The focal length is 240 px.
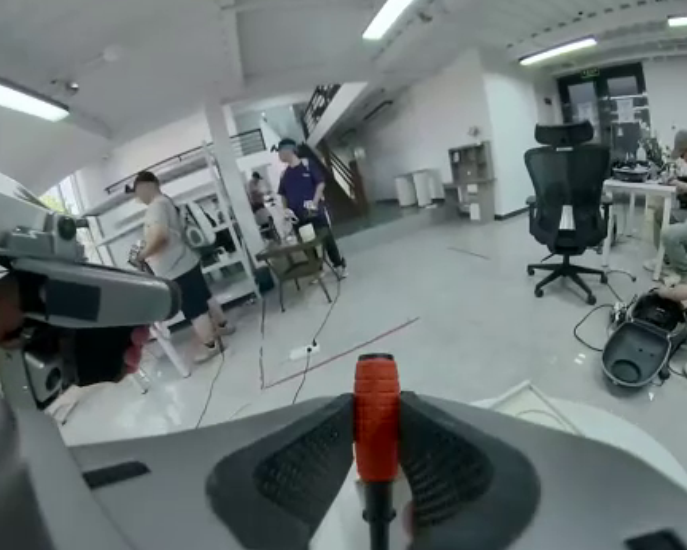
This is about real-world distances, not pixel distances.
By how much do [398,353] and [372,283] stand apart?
1.069 meters

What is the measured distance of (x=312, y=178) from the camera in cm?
240.8

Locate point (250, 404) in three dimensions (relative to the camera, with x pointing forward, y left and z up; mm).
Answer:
(1329, 576, -768)

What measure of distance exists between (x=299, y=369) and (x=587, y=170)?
6.837ft

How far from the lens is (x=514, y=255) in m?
1.985

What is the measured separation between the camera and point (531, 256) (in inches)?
72.68

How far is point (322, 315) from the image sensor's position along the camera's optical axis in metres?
2.075

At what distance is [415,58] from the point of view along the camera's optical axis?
246.8 cm

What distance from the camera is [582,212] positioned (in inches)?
38.19

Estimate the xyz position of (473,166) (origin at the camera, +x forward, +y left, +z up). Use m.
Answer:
(3.062, -1.880, 1.647)

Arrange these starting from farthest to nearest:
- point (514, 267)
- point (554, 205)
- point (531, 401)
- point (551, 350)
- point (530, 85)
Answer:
1. point (530, 85)
2. point (514, 267)
3. point (554, 205)
4. point (551, 350)
5. point (531, 401)

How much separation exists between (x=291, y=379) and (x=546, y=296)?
179.9 cm

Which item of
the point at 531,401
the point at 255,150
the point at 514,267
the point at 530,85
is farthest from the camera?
the point at 255,150

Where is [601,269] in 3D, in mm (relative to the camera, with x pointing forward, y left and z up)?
(1270, -2046, 51)

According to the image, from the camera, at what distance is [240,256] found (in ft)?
8.770

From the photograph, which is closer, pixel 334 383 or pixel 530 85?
pixel 334 383

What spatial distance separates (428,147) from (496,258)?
270.7 cm

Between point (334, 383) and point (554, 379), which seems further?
point (334, 383)

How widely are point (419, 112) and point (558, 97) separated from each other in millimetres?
2692

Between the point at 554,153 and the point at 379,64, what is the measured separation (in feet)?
9.267

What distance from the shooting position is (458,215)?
3.765m

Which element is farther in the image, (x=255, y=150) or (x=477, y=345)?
(x=255, y=150)

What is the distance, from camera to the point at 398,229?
3616 mm
